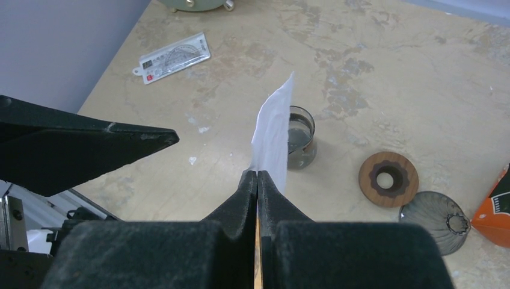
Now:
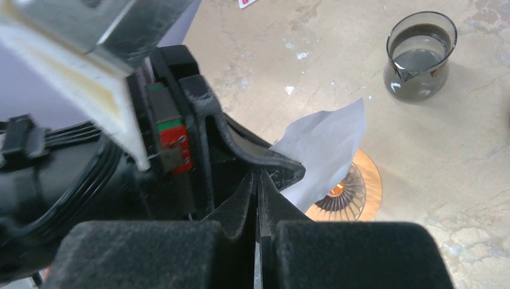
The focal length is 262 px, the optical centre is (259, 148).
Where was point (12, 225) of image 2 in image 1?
out of view
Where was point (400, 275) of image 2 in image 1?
on the gripper
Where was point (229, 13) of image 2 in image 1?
[133, 87]
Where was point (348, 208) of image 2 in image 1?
hidden
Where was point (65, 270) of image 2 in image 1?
on the gripper
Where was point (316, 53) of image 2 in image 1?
[216, 128]
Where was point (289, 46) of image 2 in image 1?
[191, 121]
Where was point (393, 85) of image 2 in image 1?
hidden
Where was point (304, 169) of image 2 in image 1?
hidden
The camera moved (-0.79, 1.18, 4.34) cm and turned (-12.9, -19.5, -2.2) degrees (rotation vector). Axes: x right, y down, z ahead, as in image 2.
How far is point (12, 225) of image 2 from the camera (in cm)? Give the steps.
Same point in image 1: out of view, so can't triangulate
Depth by eye ~ 8.9 cm
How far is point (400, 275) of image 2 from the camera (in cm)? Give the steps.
Same point in image 1: it moves with the camera, so can't triangulate
Depth by eye ~ 3.0 cm
